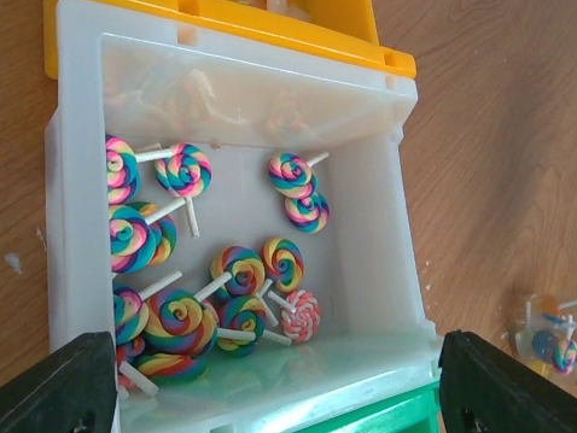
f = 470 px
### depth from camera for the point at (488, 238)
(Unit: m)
0.358 metres

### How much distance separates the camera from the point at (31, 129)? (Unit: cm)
17.8 centimetres

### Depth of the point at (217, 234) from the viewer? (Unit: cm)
21.5 centimetres

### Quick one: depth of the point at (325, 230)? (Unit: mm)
258 millimetres

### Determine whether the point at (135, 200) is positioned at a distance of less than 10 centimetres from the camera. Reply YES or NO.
NO

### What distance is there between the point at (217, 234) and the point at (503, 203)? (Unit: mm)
263 millimetres

